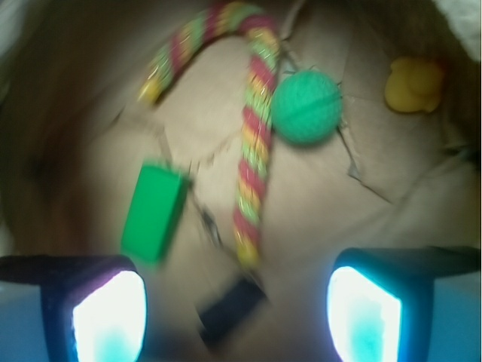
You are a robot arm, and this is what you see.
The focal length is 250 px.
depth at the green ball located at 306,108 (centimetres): 12.6
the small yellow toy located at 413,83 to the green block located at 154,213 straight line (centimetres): 17.6
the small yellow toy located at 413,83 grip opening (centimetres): 3.0
